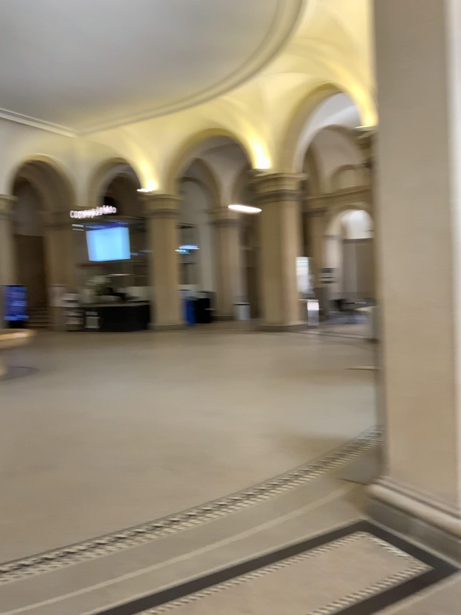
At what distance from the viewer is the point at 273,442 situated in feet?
15.6

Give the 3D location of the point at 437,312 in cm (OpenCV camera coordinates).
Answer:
(112, 4, 280)

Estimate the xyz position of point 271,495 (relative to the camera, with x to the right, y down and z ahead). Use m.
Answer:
(0.28, 1.33, 3.62)

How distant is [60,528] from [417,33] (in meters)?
3.62

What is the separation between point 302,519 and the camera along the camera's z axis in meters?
3.23

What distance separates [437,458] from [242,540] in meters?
1.21

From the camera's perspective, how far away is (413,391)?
2.98 metres

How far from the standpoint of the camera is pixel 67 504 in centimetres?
363

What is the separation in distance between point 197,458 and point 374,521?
1746mm

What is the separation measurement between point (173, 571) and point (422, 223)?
7.61ft

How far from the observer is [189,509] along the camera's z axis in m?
3.46

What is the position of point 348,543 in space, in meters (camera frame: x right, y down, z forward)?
(0.67, 1.35, 2.92)

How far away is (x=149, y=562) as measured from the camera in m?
2.83

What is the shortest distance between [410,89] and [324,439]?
3.11 metres

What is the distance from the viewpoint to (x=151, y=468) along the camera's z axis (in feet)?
14.0

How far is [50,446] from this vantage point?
4895mm

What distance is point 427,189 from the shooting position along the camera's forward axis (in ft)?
9.22
